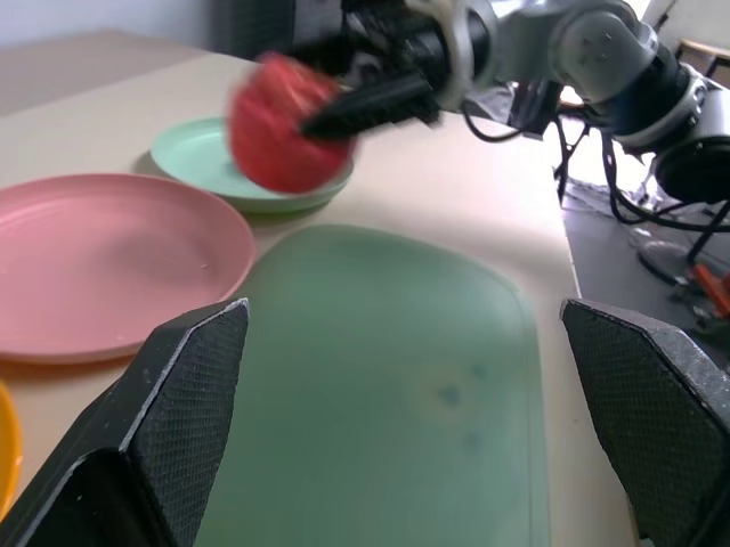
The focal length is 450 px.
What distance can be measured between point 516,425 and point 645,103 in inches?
9.19

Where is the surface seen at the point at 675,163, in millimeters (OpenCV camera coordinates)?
(218, -79, 312)

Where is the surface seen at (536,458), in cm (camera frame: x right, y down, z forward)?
(9.1, 9.7, 23.7)

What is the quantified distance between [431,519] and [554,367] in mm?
143

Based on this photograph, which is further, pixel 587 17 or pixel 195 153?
pixel 195 153

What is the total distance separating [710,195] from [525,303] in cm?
14.9

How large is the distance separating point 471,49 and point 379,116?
0.078 meters

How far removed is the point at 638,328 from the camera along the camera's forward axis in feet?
0.246

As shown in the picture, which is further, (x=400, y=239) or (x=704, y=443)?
(x=400, y=239)

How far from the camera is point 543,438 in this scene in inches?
9.77

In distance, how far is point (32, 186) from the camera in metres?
0.316

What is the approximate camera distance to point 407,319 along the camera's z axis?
307 millimetres

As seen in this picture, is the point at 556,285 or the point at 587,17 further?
the point at 556,285

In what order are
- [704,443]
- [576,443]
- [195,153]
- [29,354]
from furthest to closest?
[195,153] > [576,443] > [29,354] > [704,443]

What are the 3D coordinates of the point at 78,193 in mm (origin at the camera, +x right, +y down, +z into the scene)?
(-217, -62, 336)

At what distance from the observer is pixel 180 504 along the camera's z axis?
6.6 cm

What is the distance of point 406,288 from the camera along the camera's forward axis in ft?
1.096

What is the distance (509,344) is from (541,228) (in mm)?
198

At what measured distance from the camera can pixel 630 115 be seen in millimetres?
310

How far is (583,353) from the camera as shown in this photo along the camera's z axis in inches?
3.61

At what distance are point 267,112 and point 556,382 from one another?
0.774 feet

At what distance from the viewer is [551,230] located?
1.511ft

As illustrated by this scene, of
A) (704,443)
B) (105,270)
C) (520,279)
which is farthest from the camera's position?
(520,279)
